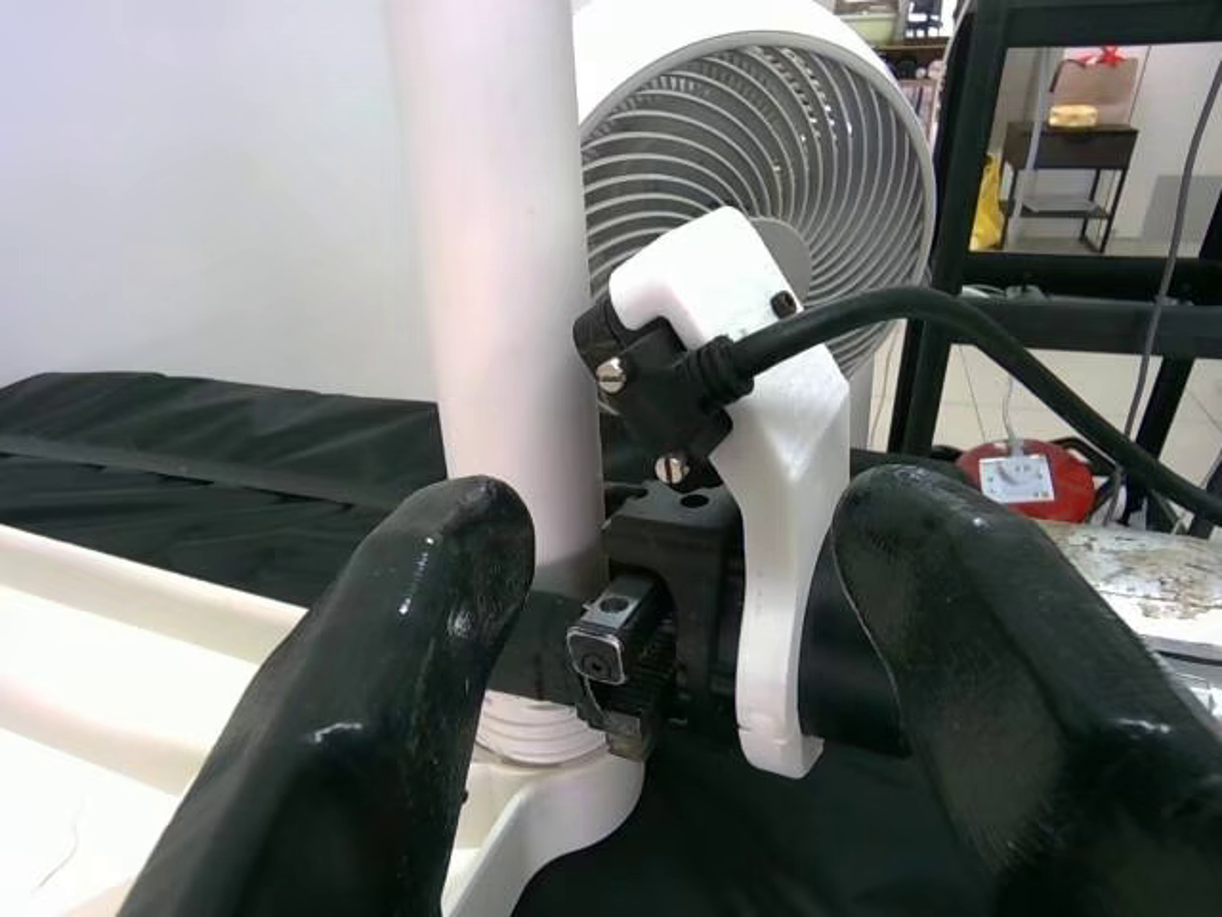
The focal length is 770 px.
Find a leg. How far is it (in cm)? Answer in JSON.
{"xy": [497, 247], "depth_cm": 15.8}
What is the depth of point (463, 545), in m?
0.08
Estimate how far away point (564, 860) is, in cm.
20.0
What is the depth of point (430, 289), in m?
0.17
